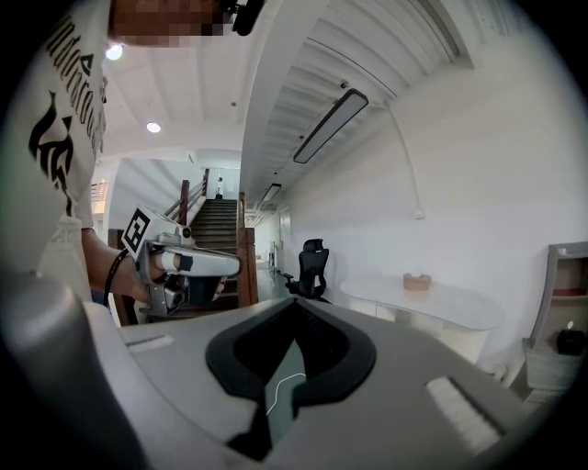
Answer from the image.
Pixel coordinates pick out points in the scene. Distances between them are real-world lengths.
Operator: What's the as-the-crow-flies distance from pixel <338, 180> to pixel <404, 320>?
Robot: About 197cm apart.
Operator: Estimate the true distance between pixel <291, 203> and pixel <342, 204>.
Robot: Approximately 213cm.
Operator: How far would I have to move to get from pixel <290, 230> to pixel <185, 206> in a straight line?
Robot: I'd say 289cm.
Operator: Is pixel <290, 230> more remote from the camera than pixel <404, 320>?
Robot: yes
Operator: Taking pixel <342, 204> as the closer one, how much farther is pixel <291, 203>?
Robot: Around 193cm deeper.
Operator: How far away does pixel <338, 180> sit from the point where this was shot?
Robot: 201cm from the camera.
Operator: distance from camera to pixel <395, 165>?
Robot: Approximately 114cm.
